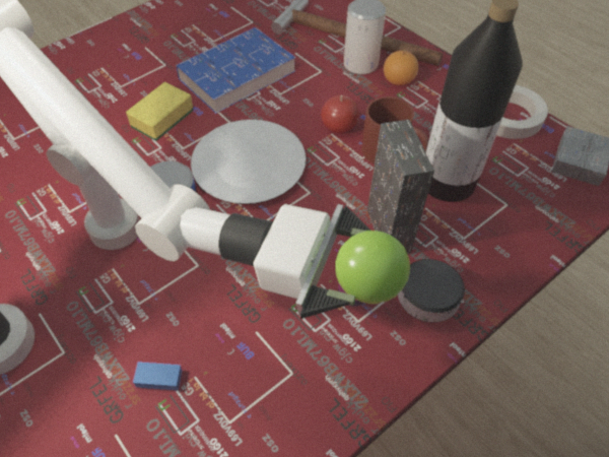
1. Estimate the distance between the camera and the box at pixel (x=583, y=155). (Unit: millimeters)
922
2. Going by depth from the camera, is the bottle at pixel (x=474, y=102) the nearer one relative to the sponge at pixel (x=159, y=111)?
Yes.
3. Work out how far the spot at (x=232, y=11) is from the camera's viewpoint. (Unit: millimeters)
1216
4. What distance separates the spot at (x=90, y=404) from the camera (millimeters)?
693
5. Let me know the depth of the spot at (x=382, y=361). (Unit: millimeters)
736
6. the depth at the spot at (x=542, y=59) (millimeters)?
2142
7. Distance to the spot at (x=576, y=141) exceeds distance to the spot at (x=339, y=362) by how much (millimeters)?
208
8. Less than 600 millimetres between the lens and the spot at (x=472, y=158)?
No.
